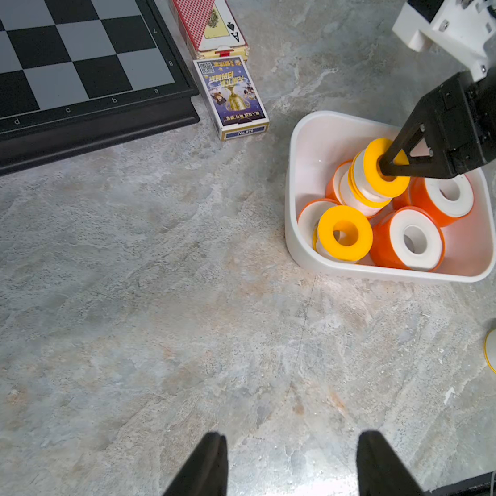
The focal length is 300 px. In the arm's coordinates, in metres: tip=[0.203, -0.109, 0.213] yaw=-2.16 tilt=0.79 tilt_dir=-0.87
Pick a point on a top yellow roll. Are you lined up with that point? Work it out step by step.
Top yellow roll: at (375, 185)
Spot straight below the gripper: (233, 391)
Gap right in the image ≈ 0.133 m
Gap up in the image ≈ 0.193 m
Image right, in the arm's axes = (cos(yaw), sin(yaw)) = (cos(-2.16), sin(-2.16)) = (-0.556, -0.831)
Image up, in the arm's axes = (-sin(yaw), cos(yaw)) = (0.831, -0.556)
Move = gap right * image right + gap up * image up = 0.133 * (-0.556, -0.831) + 0.193 * (0.831, -0.556) = (0.086, -0.218) m
Target = tip + move = (0.203, -0.109) + (0.086, -0.218) = (0.289, -0.327) m
Distance to move = sqrt(0.086^2 + (-0.218)^2) = 0.234 m
Lined up (within 0.02 m)? 0.234 >= 0.02, so no
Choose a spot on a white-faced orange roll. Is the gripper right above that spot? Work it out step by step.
White-faced orange roll: at (415, 237)
Spot straight below the gripper: (233, 391)
Gap right in the image ≈ 0.192 m
Gap up in the image ≈ 0.154 m
Image right, in the arm's axes = (cos(yaw), sin(yaw)) = (cos(-2.16), sin(-2.16)) = (-0.556, -0.831)
Image up, in the arm's axes = (-sin(yaw), cos(yaw)) = (0.831, -0.556)
Move = gap right * image right + gap up * image up = 0.192 * (-0.556, -0.831) + 0.154 * (0.831, -0.556) = (0.021, -0.245) m
Target = tip + move = (0.203, -0.109) + (0.021, -0.245) = (0.224, -0.354) m
Distance to move = sqrt(0.021^2 + (-0.245)^2) = 0.246 m
Lined up (within 0.02 m)? 0.246 >= 0.02, so no
